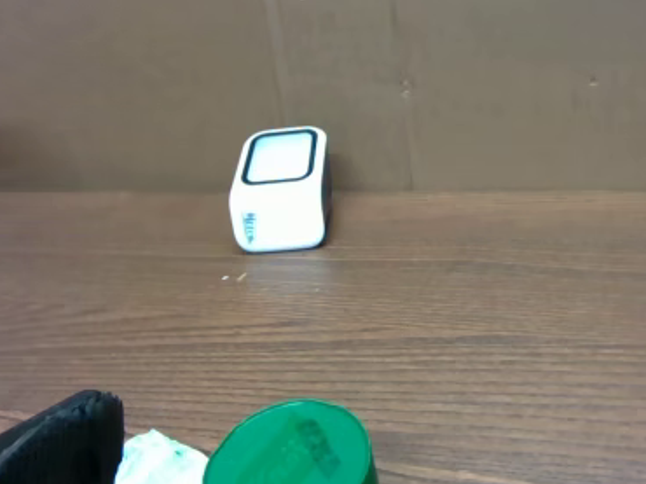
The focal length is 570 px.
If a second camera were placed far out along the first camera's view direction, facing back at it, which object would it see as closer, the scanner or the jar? the scanner
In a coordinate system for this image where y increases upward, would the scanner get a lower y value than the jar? no
